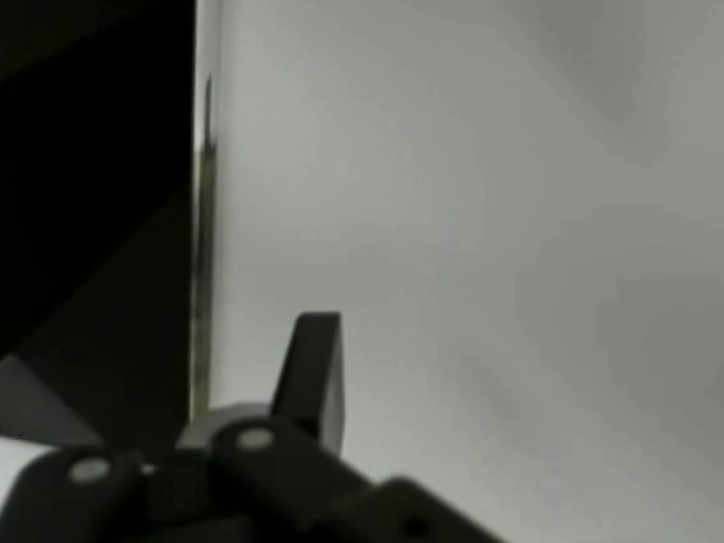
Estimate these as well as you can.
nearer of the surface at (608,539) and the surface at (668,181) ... surface at (668,181)
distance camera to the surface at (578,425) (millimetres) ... 239
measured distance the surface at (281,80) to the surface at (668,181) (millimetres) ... 92
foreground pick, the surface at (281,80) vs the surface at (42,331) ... surface at (281,80)
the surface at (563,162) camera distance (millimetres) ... 210
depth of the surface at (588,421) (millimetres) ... 238
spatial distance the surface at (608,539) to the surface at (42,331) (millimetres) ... 163
